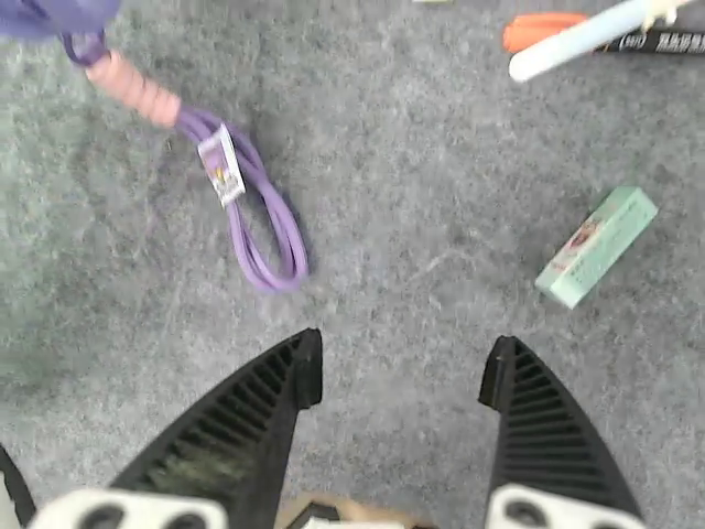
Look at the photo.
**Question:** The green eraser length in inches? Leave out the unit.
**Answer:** 2.4

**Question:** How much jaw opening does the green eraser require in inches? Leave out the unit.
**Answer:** 0.8

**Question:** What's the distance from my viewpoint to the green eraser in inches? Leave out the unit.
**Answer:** 8.8

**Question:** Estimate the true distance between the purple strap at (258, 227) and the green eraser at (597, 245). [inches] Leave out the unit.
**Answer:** 6.2

